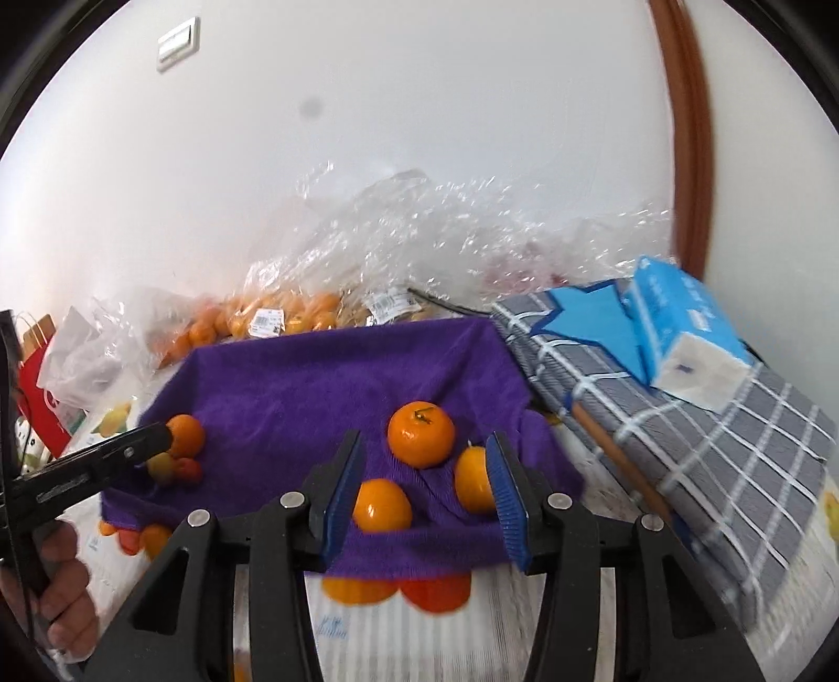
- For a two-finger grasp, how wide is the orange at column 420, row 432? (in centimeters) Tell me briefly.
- roughly 4.1 cm
